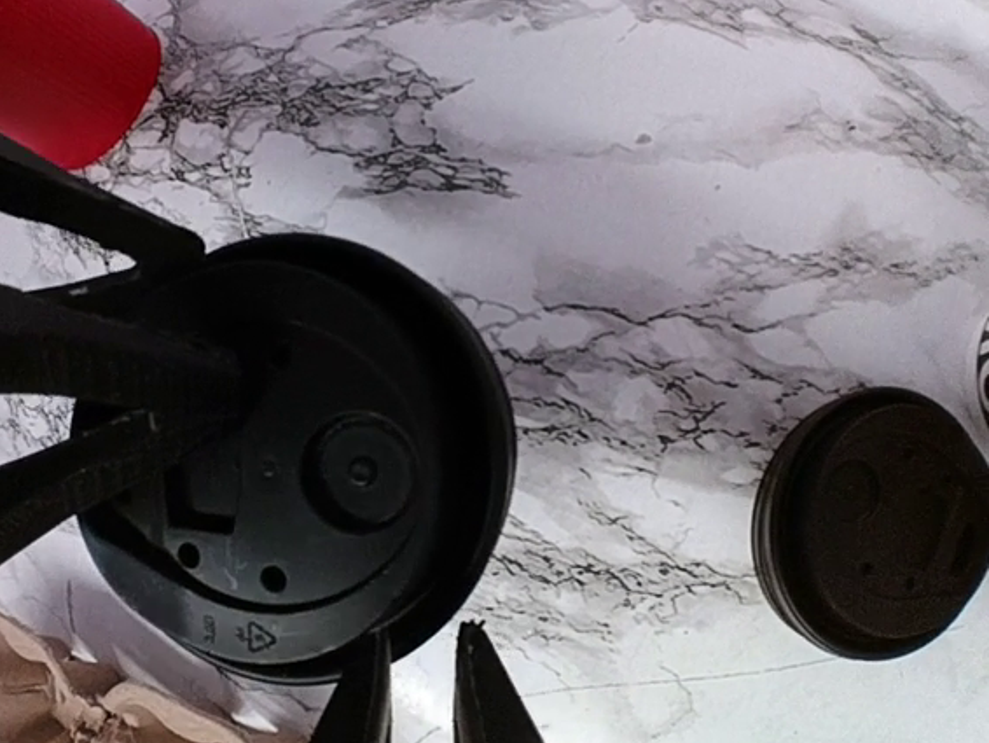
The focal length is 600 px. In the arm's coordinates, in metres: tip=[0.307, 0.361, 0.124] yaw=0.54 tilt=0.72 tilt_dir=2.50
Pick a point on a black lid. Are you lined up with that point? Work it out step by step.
Black lid: pixel (871, 521)
Spot straight below the gripper: (522, 561)
Offset right in the picture ≈ 0.113 m
Offset up in the picture ≈ 0.009 m
Picture right, in the arm's axes = (cos(yaw), sin(yaw)) = (cos(0.54), sin(0.54)) = (0.858, 0.514)
Picture up, in the arm's axes = (-sin(yaw), cos(yaw)) = (-0.514, 0.858)
Move = offset right × picture right + offset up × picture up = 0.113 × (0.858, 0.514) + 0.009 × (-0.514, 0.858) = (0.092, 0.066) m
New position = tip + move = (0.307, 0.361) + (0.092, 0.066) = (0.399, 0.427) m
Distance to move = √(0.092² + 0.066²) = 0.113 m
Lined up (within 0.02 m)? 0.113 ≥ 0.02, so no
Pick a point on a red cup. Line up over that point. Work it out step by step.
Red cup: pixel (0, 32)
Spot straight below the gripper: (522, 561)
Offset right in the picture ≈ -0.208 m
Offset up in the picture ≈ 0.223 m
Picture right, in the arm's axes = (cos(yaw), sin(yaw)) = (cos(0.54), sin(0.54)) = (0.858, 0.514)
Picture up, in the arm's axes = (-sin(yaw), cos(yaw)) = (-0.514, 0.858)
Move = offset right × picture right + offset up × picture up = -0.208 × (0.858, 0.514) + 0.223 × (-0.514, 0.858) = (-0.293, 0.084) m
New position = tip + move = (0.307, 0.361) + (-0.293, 0.084) = (0.014, 0.445) m
Distance to move = √((-0.293)² + 0.084²) = 0.305 m
Lined up to begin with (within 0.02 m)? 0.305 ≥ 0.02, so no
